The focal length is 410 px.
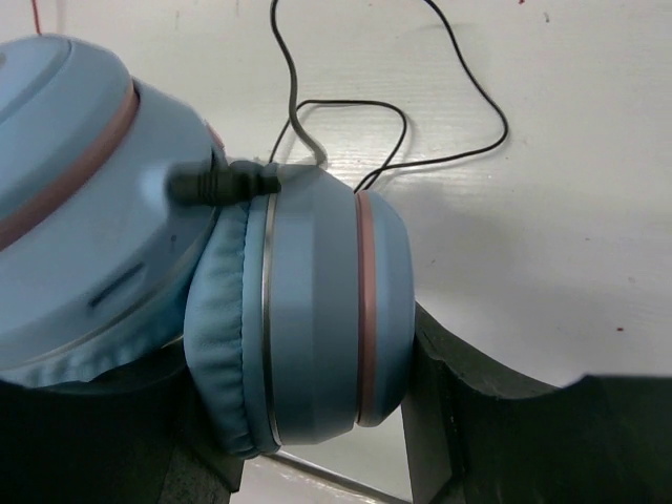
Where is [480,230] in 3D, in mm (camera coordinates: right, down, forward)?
(93, -13, 284)

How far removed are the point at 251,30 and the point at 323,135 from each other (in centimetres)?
11.1

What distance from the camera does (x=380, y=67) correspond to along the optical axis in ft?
0.985

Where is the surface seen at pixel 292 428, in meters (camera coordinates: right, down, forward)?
(-0.012, 0.040, 0.092)

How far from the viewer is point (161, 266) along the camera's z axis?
0.079m

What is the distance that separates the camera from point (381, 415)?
9.8cm

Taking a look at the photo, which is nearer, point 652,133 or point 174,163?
point 174,163

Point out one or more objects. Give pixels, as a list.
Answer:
- thin black cable (404, 114)

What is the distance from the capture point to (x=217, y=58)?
0.350m

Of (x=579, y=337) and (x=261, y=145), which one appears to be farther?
(x=261, y=145)

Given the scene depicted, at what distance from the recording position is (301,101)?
12.80 inches

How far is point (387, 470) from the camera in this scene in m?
0.324

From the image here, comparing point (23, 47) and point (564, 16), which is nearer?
point (23, 47)

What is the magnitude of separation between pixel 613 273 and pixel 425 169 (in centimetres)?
13.8

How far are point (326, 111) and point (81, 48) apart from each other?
0.250 meters

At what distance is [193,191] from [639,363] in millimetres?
289

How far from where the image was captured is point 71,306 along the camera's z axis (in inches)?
2.79

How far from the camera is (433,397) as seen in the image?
75mm
